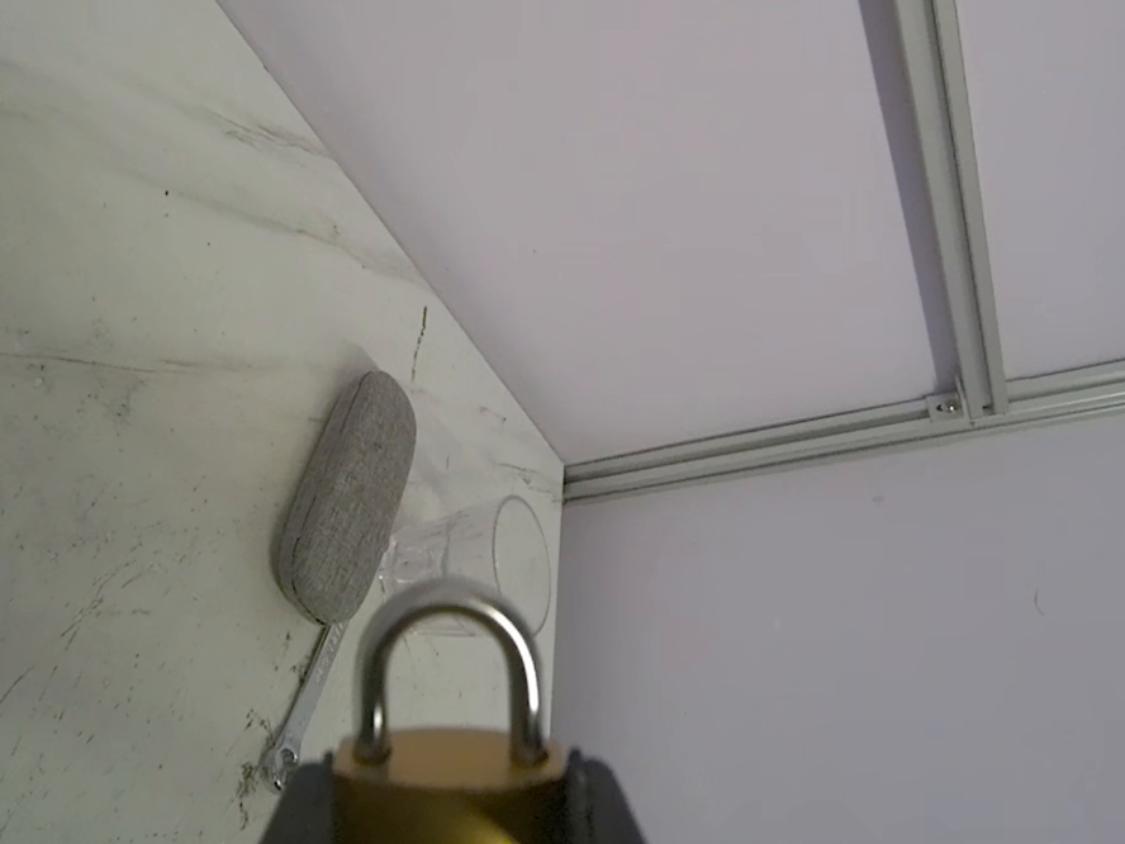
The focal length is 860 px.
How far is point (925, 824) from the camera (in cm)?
63.0
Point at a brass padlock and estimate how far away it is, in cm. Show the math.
Location: (447, 801)
Endpoints: (334, 797), (561, 798)
Span in the image = √((561 - 334)² + (798 - 797)²) = 227 px
True span ≈ 2.2 cm
Distance = focal length · true span / span in the image = 860 · 2.2 / 227 = 8.3 cm
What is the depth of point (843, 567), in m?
0.753
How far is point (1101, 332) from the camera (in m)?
0.677
